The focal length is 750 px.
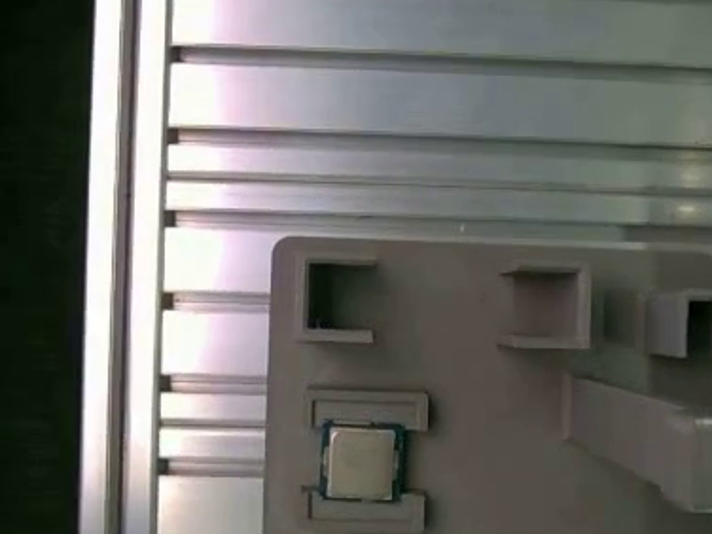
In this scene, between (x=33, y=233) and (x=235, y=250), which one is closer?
(x=235, y=250)

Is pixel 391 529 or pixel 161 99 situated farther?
pixel 161 99

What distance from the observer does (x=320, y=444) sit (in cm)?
34.3

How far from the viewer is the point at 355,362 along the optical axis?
35.6 centimetres

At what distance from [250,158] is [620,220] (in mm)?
184

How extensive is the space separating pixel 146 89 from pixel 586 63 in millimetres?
216

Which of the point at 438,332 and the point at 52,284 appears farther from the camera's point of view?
the point at 52,284

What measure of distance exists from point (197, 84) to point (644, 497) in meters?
0.296

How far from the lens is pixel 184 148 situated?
1.204ft

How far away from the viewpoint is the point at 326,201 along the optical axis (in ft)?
1.204

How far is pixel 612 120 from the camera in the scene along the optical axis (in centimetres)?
37.2

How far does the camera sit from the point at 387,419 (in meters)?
0.346

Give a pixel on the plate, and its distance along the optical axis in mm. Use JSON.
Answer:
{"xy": [478, 438], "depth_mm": 355}

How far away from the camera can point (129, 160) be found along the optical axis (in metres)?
0.372

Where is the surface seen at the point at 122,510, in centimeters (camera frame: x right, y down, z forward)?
(-11.5, 11.9, 36.2)

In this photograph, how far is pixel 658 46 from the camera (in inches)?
14.76

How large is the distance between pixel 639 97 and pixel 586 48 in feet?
0.118

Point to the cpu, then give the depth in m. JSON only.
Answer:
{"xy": [362, 461], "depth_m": 0.340}

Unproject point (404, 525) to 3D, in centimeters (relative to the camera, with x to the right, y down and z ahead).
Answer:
(2.2, 12.0, 34.2)
